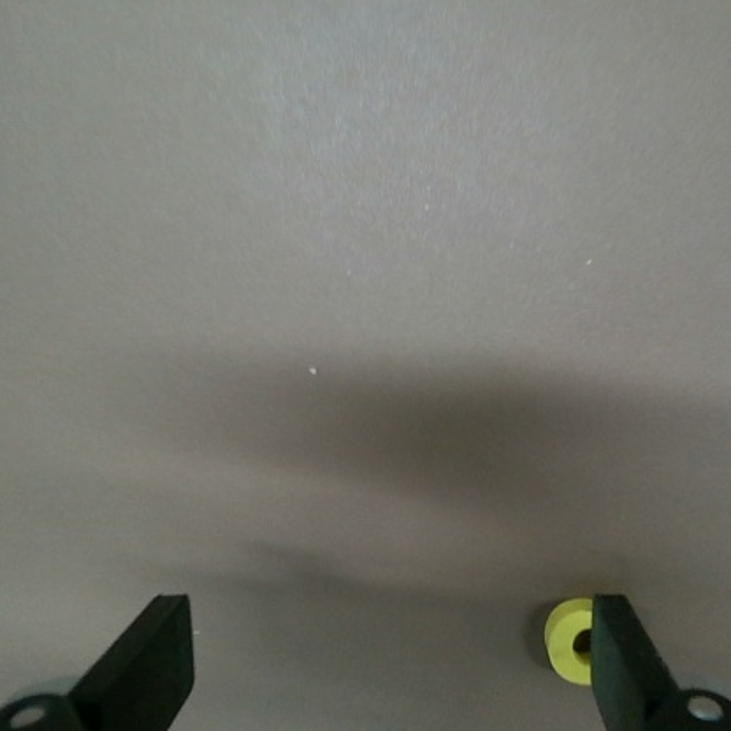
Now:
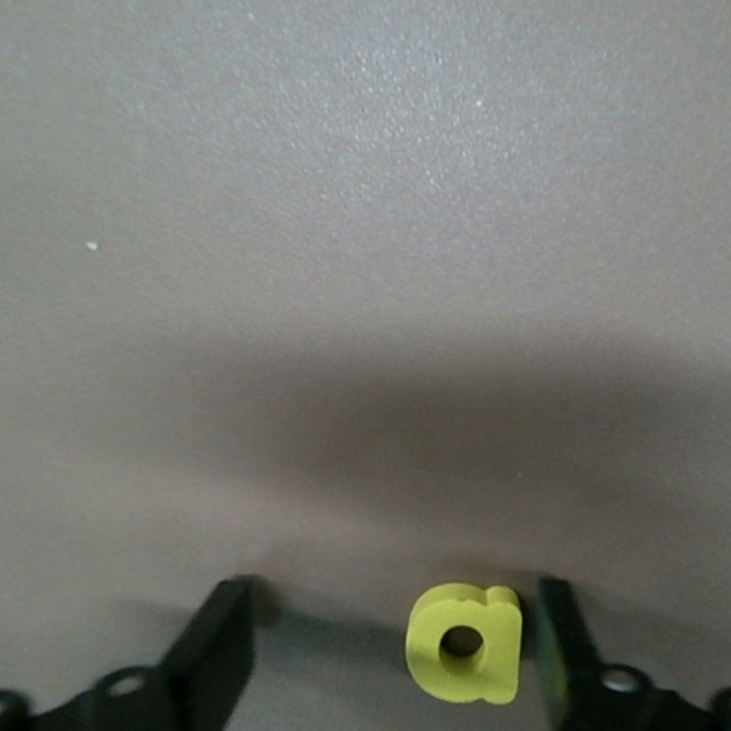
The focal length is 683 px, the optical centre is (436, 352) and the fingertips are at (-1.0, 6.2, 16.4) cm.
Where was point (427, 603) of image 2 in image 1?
[564, 614]
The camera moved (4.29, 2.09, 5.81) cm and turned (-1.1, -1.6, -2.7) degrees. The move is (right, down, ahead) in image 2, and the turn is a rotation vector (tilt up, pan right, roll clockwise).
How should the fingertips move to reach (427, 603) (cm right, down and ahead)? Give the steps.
Same point in image 1: (564, 614)
Lens distortion: small
With the camera's turn undone = (564, 614) rotated by (1.1, 1.6, 2.7) degrees = (571, 607)
Shift in x = 571 - 427 = 144 px
Pixels from centre = 571 - 436 = 135 px
Depth = (focal length * move right - pixels from centre * move ahead) / shift = (683 * 4.29 - 135 * 5.81) / 144 = (2930.07 - 784.35) / 144 = 2145.72 / 144 = 14.9 cm
Right of the camera = (x - centre x) * depth / focal length = (427 - 436) * 14.9 / 683 = -0.2 cm
Down from the camera = (y - centre y) * depth / focal length = (603 - 352) * 14.9 / 683 = 5.5 cm
Offset = (right, down, depth) - fingertips = (-0.2, 5.5, 14.9) - (-1.0, 6.2, 16.4) = (0.8, -0.7, -1.5) cm
Between the fingers? yes
